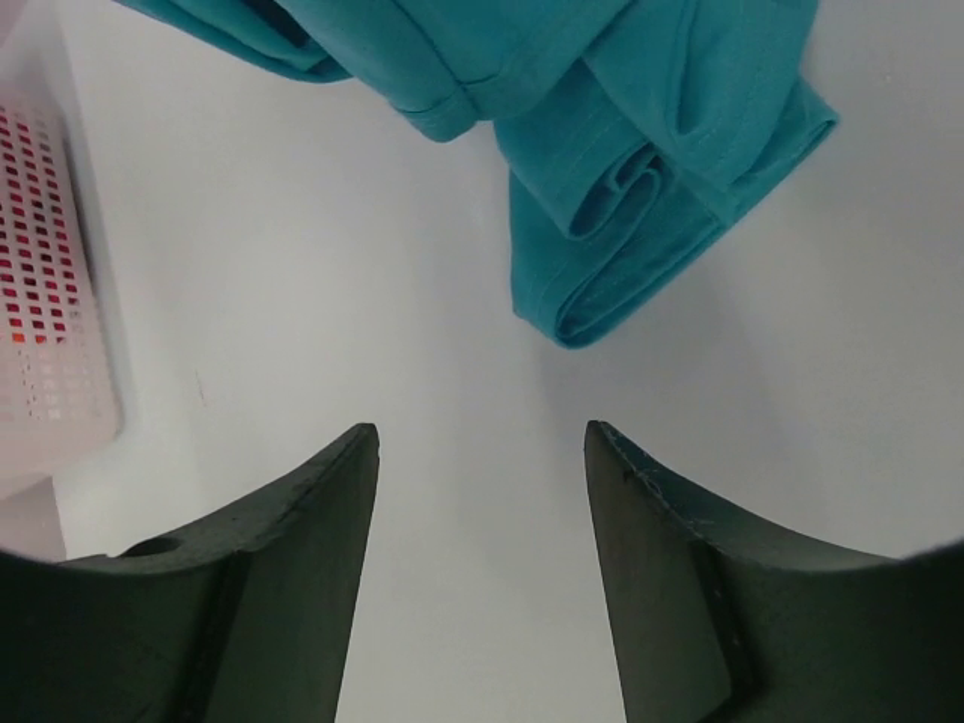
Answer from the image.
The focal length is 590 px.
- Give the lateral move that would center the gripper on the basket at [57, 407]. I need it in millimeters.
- Left 286 mm.
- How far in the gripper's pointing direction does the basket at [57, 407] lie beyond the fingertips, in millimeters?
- 147 mm.
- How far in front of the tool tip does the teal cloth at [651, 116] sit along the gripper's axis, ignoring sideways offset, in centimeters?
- 8.1 cm.
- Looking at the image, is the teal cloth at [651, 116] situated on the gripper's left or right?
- Right.
